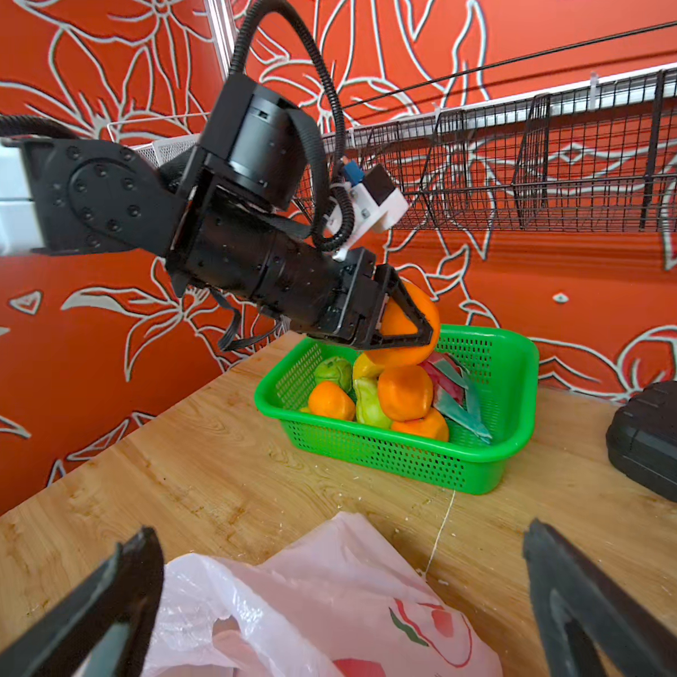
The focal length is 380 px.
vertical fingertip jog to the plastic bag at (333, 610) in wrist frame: 6 inches down
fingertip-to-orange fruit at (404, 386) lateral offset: 3 inches to the right
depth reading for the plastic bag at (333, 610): 9 inches
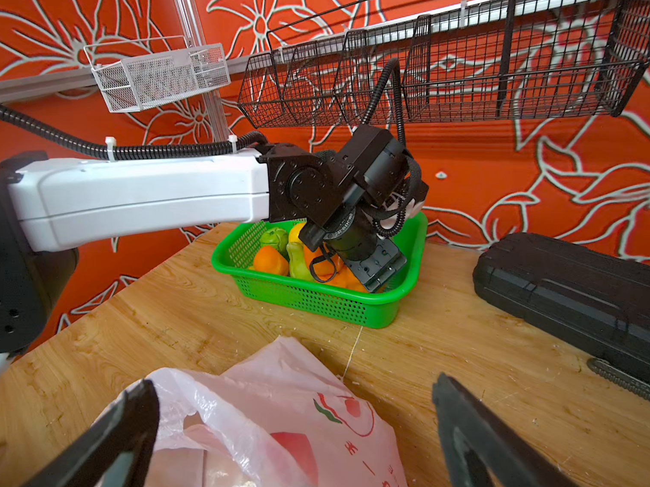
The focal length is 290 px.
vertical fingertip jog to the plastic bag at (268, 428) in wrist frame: 5 inches down
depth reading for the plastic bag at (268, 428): 8 inches
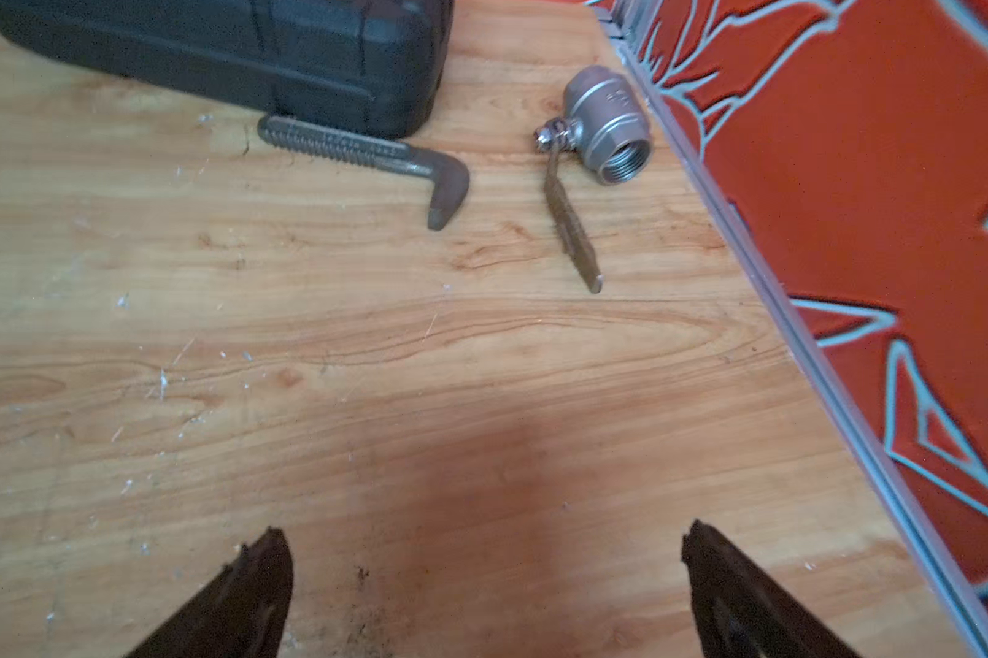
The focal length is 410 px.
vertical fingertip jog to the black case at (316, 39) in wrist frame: 4 inches up
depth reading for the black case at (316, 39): 8 inches
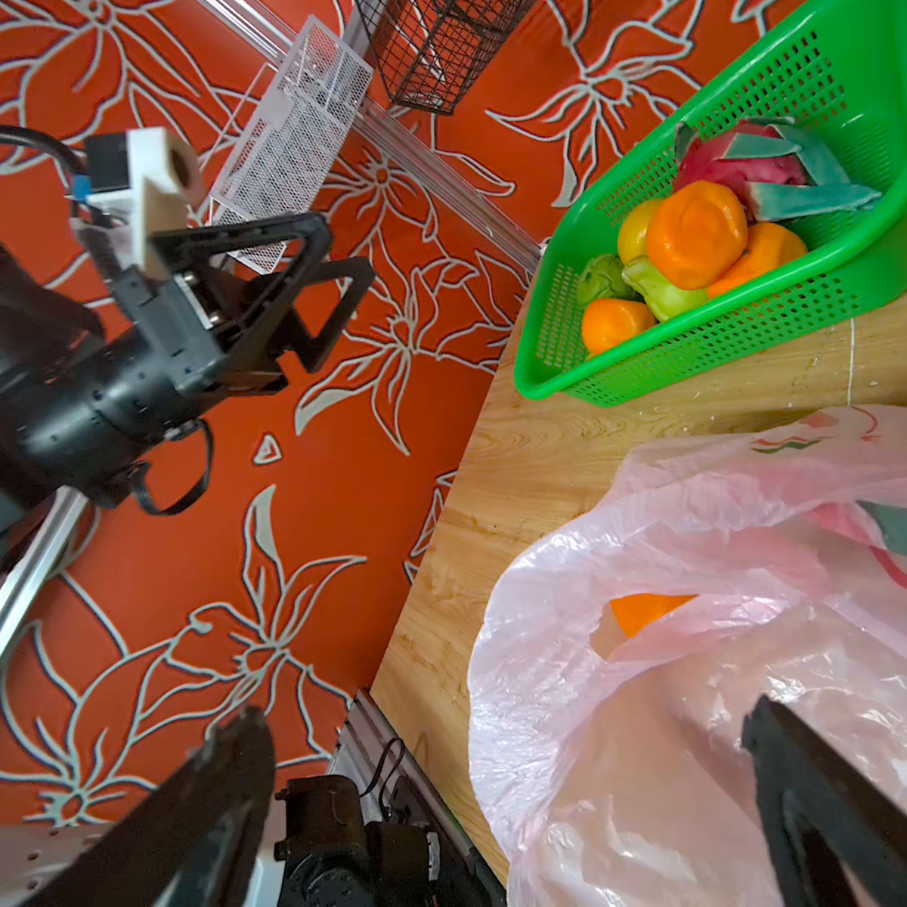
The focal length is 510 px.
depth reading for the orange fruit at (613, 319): 20 inches
